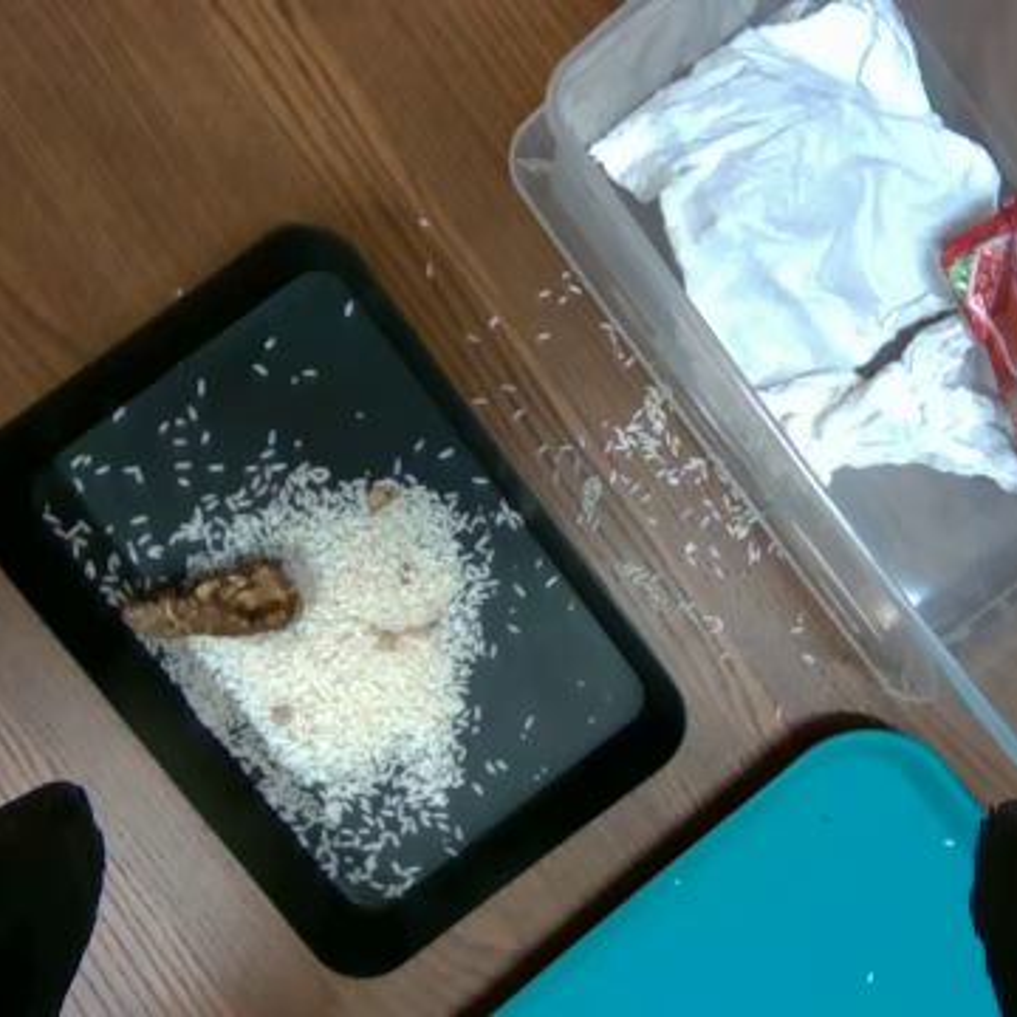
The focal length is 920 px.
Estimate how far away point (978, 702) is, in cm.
32.5
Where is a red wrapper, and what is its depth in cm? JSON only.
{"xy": [1001, 255], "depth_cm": 38.1}
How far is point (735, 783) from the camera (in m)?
0.426
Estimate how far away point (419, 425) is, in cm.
40.3
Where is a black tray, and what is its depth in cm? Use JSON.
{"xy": [354, 405], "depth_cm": 39.9}
